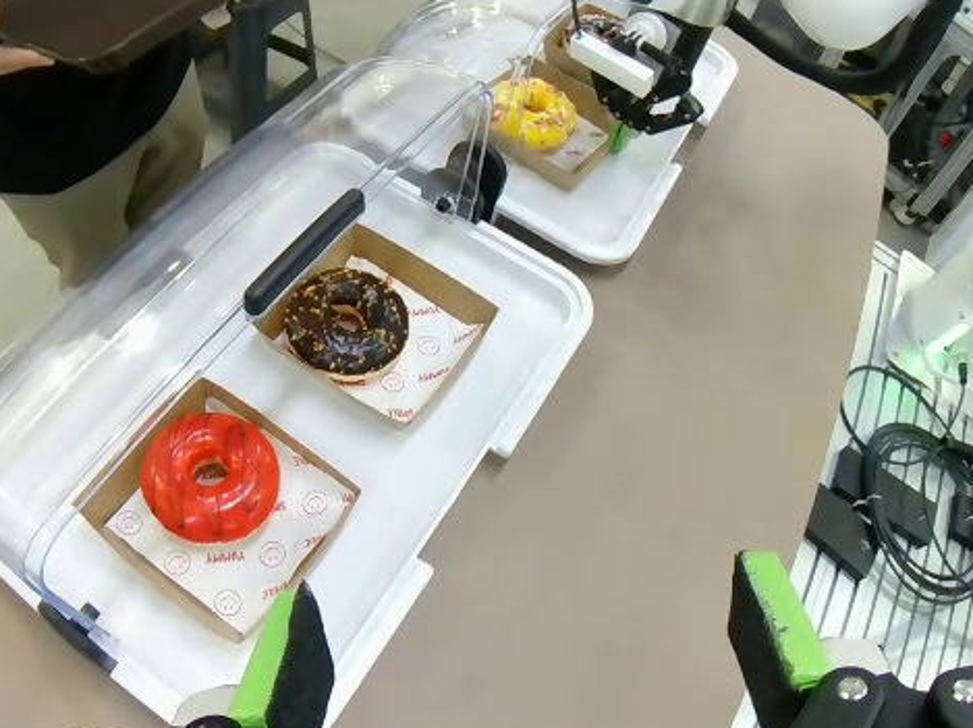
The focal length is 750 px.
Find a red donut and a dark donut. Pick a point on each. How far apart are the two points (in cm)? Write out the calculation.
Red donut: pixel (208, 469), depth: about 47.7 cm
Dark donut: pixel (347, 324), depth: about 55.1 cm
Offset in the image plane: about 13.0 cm
Depth offset = 55.1 - 47.7 = 7.4 cm
Straight-line distance = sqrt(offset in the image plane^2 + depth offset^2) = sqrt(13.0^2 + 7.4^2) = 15.0 cm
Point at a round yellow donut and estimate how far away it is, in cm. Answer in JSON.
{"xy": [536, 117], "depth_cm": 70.7}
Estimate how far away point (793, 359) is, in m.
0.656
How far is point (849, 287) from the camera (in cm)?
72.3
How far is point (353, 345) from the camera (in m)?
0.543
